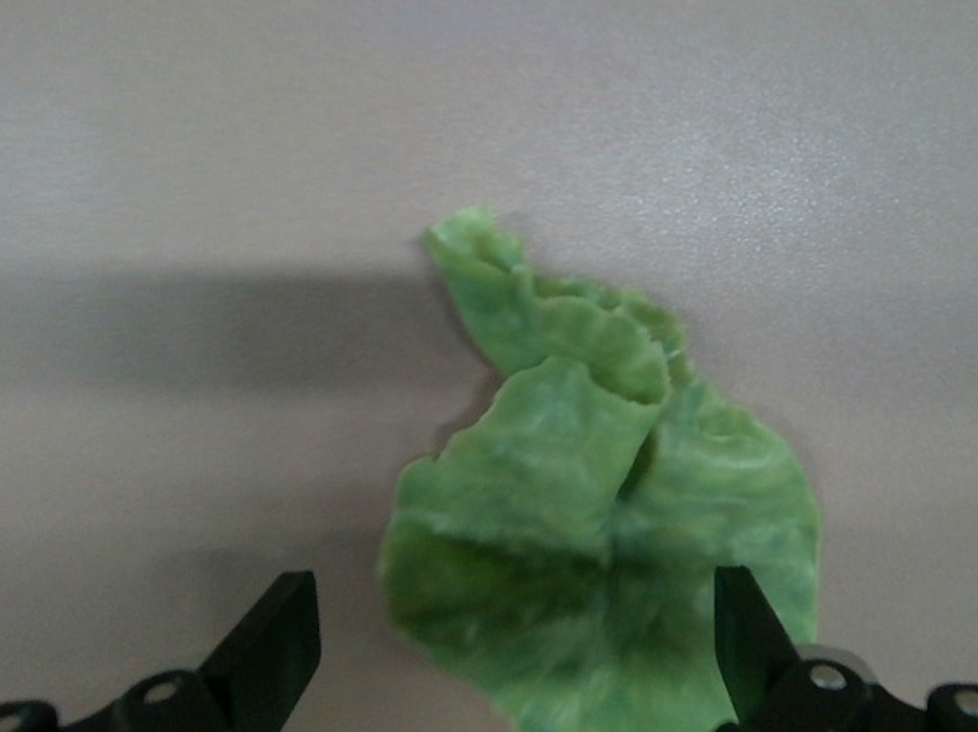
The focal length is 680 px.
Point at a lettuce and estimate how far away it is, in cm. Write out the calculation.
Location: (602, 549)
Opposite edges: (419, 642), (689, 365)
Apparent size = √((689 - 419)² + (642 - 365)²) = 387 px
Physical size ≈ 8.9 cm
Distance = focal length × physical size / apparent size = 680 × 8.9 / 387 = 15.6 cm
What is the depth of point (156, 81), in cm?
15.4
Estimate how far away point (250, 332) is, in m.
0.162
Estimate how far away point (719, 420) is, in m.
0.161
